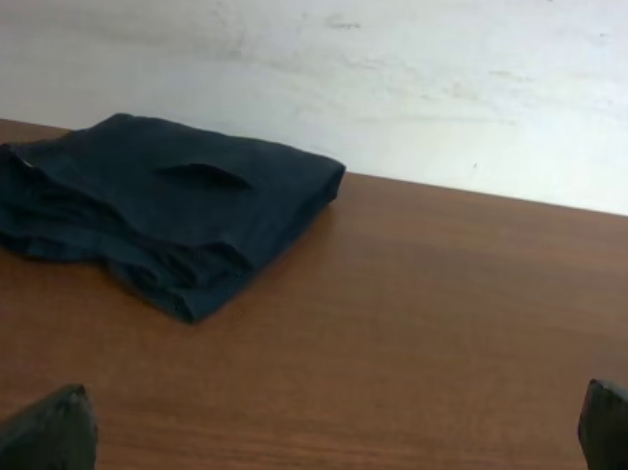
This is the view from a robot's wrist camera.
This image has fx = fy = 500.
What's the fingertip-to-target distance if the target is the blue-grey cloth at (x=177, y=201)?
a. 58.8 centimeters
b. 22.9 centimeters
c. 36.7 centimeters
d. 94.2 centimeters

c

